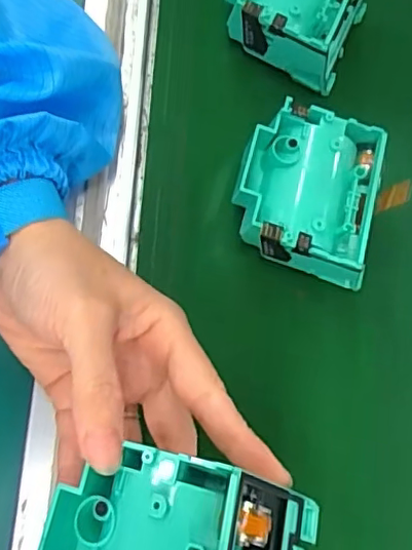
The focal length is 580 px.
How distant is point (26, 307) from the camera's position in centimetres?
21.9

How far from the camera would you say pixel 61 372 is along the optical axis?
0.249 metres

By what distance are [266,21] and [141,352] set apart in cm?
18.6

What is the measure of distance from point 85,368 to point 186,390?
0.138ft

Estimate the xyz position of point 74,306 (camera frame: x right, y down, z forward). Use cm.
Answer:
(-4.7, 1.1, 20.7)

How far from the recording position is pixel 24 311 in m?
0.221

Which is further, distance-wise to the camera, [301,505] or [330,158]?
[330,158]

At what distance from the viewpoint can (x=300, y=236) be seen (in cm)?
28.0

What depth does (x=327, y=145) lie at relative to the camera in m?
0.293

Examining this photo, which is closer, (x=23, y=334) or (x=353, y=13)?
(x=23, y=334)

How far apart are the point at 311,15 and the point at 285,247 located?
0.132 m

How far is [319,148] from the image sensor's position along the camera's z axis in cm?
29.2

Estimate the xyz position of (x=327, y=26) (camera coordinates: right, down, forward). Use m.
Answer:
(0.066, -0.136, 0.314)

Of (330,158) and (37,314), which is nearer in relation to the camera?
(37,314)

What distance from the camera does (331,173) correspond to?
289 mm

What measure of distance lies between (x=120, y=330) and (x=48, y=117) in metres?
0.096

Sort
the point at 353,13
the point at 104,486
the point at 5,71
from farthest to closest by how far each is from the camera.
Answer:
the point at 353,13
the point at 5,71
the point at 104,486

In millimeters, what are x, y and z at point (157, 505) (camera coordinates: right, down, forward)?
(-16, 71, 194)

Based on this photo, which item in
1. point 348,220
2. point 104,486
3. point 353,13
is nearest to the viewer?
point 104,486

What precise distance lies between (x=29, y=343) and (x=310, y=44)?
8.15 inches

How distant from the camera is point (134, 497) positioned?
201 millimetres

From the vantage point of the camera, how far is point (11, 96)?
0.761 feet

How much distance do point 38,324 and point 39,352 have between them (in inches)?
1.36
